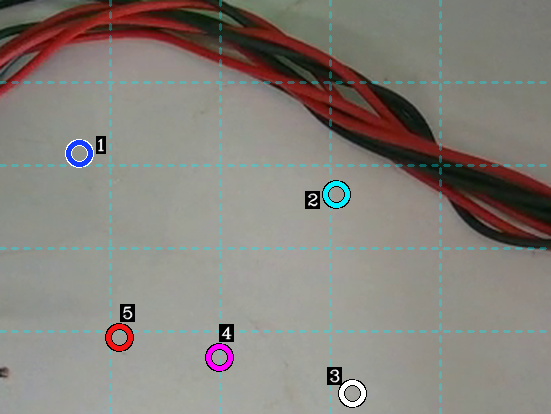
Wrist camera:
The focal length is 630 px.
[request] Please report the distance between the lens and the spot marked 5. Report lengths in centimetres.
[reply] about 23.3 cm
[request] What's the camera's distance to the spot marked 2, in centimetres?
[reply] about 21.9 cm
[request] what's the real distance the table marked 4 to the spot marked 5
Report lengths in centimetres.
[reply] about 4.0 cm
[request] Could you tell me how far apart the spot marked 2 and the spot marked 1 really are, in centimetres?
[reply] about 10.0 cm
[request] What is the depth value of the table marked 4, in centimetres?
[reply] about 22.4 cm
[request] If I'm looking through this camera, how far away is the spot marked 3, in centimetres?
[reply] about 21.2 cm
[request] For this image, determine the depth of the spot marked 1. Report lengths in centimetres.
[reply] about 24.2 cm
